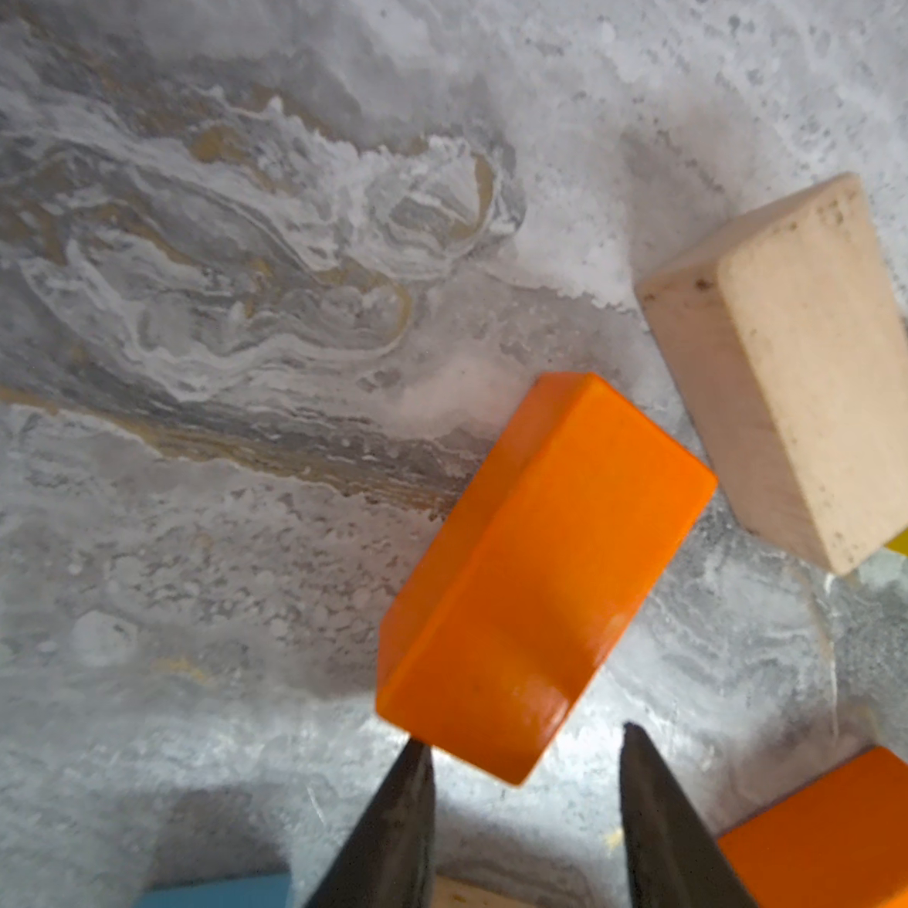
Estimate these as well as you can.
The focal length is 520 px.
> How far must you still advance to be level with the tan brick at (795, 374)?
About 18 mm.
> Give me the side offset to the tan brick at (795, 374), measured from the fingertips.
44 mm right.
> how far up or down should you move the gripper, in its own frame, to line up on the tan brick at (795, 374)?
61 mm up.
